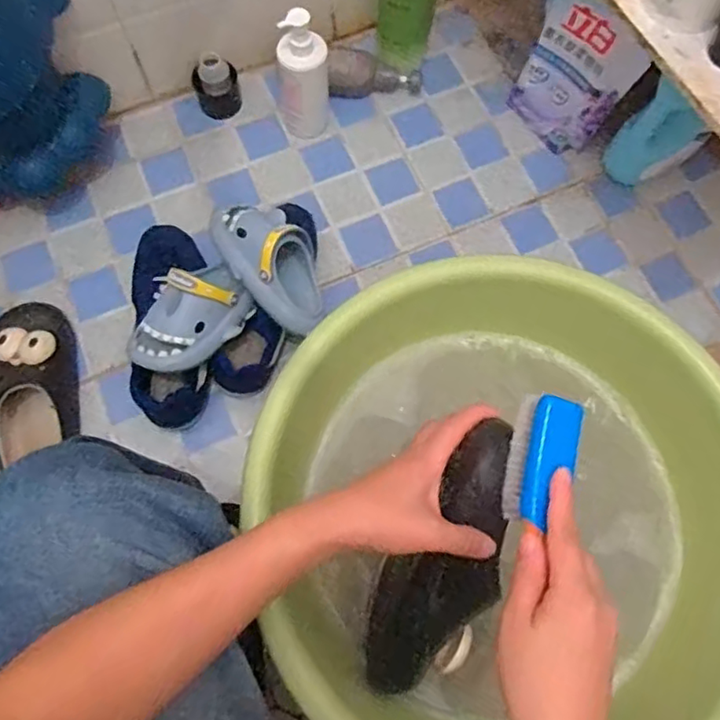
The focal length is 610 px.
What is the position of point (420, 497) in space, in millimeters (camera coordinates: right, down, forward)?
(40, 90, 411)

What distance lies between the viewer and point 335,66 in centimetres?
88.1

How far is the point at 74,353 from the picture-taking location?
0.780 m

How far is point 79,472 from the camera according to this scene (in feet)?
1.220

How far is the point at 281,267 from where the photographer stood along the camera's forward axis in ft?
2.428

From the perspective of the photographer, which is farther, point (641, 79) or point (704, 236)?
point (704, 236)

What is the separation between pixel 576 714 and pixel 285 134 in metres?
0.848

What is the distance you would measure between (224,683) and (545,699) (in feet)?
0.715

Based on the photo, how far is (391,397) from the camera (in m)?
0.614

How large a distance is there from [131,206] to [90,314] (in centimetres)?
16.9

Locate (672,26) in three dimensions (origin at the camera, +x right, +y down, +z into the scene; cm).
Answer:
(31.0, -33.1, 57.9)

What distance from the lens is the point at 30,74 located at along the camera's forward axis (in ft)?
2.447

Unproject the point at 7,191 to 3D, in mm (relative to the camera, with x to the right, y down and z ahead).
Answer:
(-498, -240, 843)

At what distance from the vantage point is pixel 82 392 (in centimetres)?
80.3

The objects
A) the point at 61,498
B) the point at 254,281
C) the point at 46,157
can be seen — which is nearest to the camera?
the point at 61,498

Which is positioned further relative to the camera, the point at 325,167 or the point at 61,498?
the point at 325,167

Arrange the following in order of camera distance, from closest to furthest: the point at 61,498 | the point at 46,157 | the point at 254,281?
the point at 61,498
the point at 254,281
the point at 46,157

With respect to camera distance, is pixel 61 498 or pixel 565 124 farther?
pixel 565 124

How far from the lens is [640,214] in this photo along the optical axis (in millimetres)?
910

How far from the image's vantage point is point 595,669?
344 millimetres

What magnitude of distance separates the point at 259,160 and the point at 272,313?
0.304 metres

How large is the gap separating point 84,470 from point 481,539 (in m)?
0.257

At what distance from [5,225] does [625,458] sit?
86.2 cm
